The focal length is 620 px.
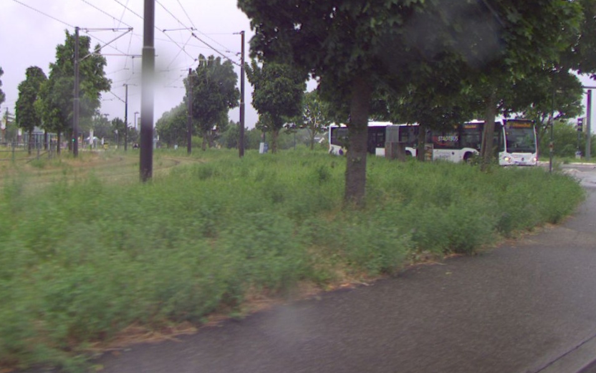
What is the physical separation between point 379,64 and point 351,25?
65 centimetres

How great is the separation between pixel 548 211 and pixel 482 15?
3.71 metres

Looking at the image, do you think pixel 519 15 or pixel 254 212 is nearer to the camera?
pixel 254 212

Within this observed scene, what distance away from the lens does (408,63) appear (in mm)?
8581

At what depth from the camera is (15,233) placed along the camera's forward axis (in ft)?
18.3

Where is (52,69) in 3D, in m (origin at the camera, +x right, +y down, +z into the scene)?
(-16.05, -7.34, 38.20)

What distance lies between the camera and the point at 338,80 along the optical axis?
33.5ft

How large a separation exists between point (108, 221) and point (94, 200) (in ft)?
6.11

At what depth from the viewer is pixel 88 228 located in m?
6.25

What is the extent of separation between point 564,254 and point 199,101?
163ft

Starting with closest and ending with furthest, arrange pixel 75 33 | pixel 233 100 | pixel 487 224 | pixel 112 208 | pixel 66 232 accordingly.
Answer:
pixel 66 232
pixel 112 208
pixel 487 224
pixel 75 33
pixel 233 100

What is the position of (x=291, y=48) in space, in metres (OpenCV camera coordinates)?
(-0.11, -1.91, 8.98)

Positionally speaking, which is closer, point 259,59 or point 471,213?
point 471,213

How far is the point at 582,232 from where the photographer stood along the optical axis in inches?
379

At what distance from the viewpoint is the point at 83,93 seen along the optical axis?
37.4 m

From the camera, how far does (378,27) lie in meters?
7.96

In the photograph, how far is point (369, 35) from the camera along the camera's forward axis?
8199 millimetres

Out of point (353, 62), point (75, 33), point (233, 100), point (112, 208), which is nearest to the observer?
point (112, 208)

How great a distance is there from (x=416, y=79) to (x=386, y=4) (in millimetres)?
2423

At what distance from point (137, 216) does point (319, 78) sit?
4692 millimetres

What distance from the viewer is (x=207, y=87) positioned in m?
55.6

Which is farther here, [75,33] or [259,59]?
[75,33]

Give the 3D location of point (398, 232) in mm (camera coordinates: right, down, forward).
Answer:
(1020, 459, 6939)
